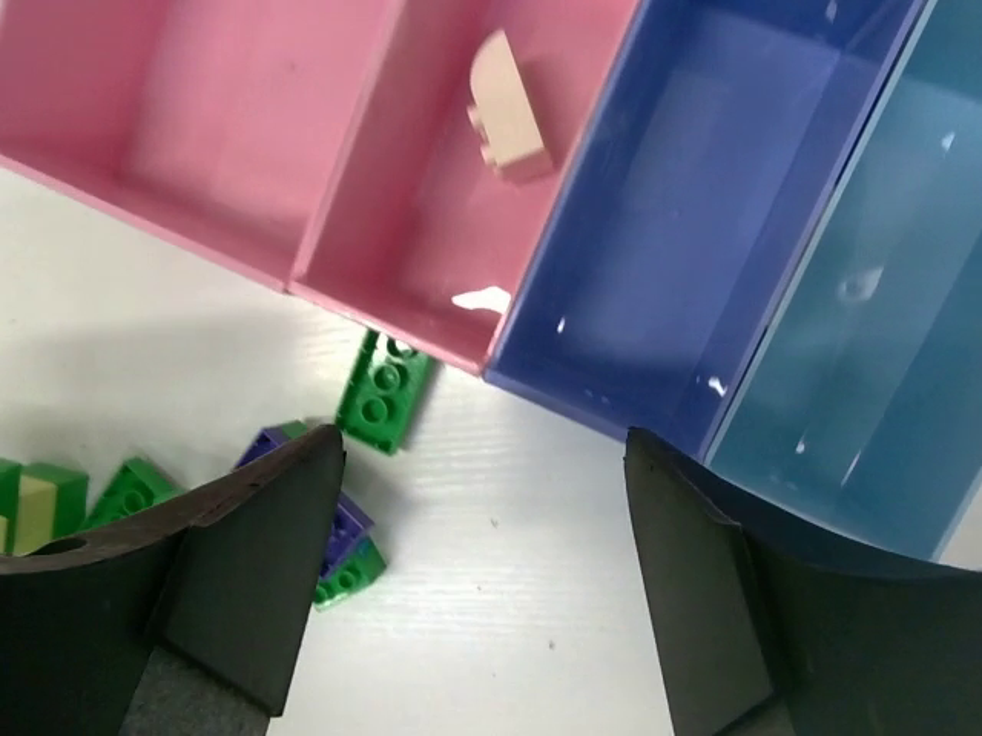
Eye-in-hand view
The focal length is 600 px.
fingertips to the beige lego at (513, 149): 13cm
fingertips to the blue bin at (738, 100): 18cm
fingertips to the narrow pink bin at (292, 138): 20cm
